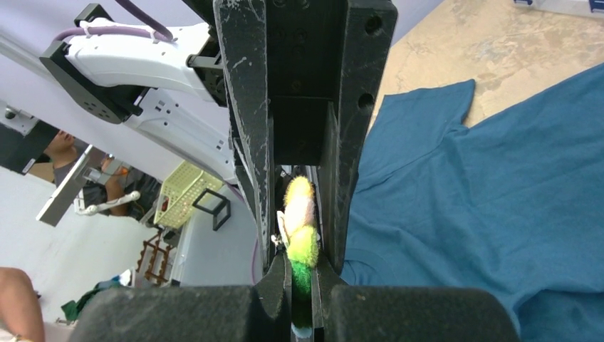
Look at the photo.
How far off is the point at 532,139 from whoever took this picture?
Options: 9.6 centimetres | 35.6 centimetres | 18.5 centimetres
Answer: 35.6 centimetres
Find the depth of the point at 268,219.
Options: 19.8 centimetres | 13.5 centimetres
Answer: 13.5 centimetres
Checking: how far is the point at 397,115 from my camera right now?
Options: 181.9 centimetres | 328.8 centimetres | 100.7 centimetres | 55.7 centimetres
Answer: 55.7 centimetres
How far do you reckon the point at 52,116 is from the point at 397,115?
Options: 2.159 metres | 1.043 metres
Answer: 1.043 metres
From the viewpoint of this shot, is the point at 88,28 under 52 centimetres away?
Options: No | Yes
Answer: Yes
